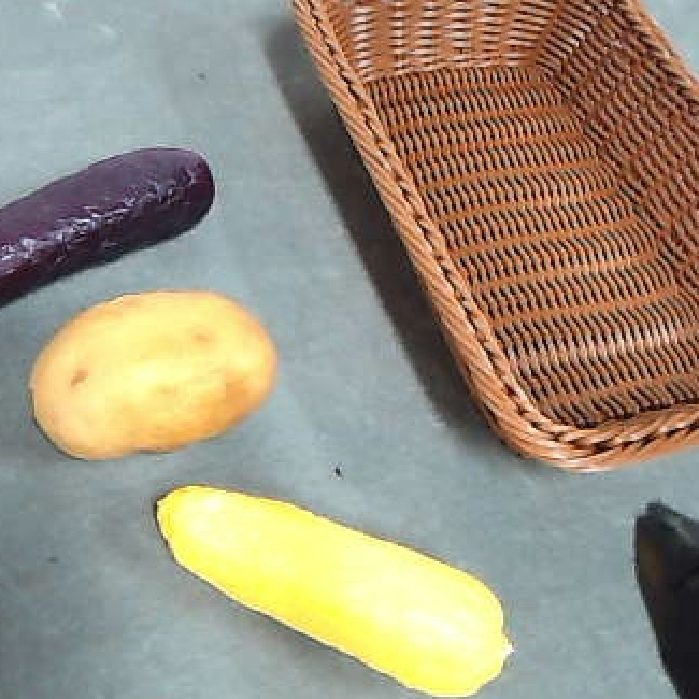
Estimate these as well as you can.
1. If you scatter-plot the objects' pixel coordinates on matplotlib's default y-up axes without inverting them, which of the yellow vegetable near (332, 588) or the potato near (153, 373) is plotted lower? Return JSON.
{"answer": "the potato"}
2. If this photo were mirrored by mistake, on which side of the potato near (153, 373) would the yellow vegetable near (332, 588) appear, right or left? Return JSON.
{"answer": "left"}
3. From the camera's view, is it untrue that the eggplant near (46, 235) is not to the left of the potato near (153, 373)? Return JSON.
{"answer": "yes"}
4. Should an alarm that triggers when the eggplant near (46, 235) is left of the gripper in the camera view stay silent? Return JSON.
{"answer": "no"}
5. Which side should I shove the basket near (588, 194) from, left or right, so it slides out of the frame across the more distant side edge? Return JSON.
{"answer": "right"}
